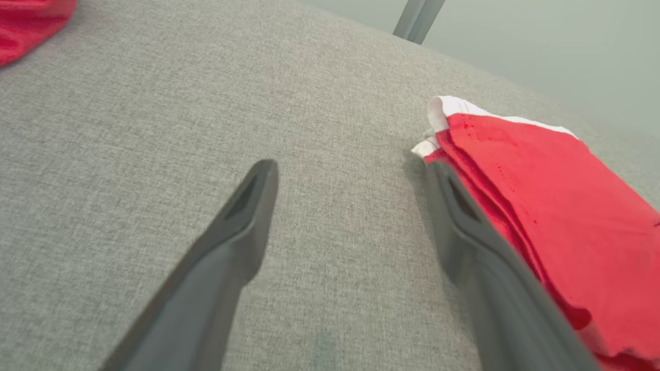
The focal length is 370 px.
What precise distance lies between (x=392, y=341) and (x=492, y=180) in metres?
0.093

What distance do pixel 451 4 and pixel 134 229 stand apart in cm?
70.7

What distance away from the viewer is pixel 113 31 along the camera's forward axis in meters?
0.230

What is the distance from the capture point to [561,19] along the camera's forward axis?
0.677m

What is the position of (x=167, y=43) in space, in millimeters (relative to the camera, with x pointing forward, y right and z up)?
(240, -108, 94)

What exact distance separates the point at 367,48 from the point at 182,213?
0.246 m

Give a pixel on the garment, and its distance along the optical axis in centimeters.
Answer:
(583, 233), 19.0 centimeters

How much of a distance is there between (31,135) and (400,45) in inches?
13.04

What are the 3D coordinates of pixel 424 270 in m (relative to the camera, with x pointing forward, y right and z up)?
(0.191, 0.048, -0.043)

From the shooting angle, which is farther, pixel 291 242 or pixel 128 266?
pixel 291 242

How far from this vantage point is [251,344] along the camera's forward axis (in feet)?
0.484

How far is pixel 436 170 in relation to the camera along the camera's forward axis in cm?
9.8

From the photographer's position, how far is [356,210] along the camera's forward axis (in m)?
0.200

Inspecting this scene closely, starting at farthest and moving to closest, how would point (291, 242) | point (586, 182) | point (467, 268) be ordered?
point (586, 182), point (291, 242), point (467, 268)

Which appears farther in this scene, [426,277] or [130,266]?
[426,277]

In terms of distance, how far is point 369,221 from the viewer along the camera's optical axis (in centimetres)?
19.8

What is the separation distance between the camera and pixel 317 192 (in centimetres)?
19.9

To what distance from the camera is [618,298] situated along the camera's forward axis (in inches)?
6.80
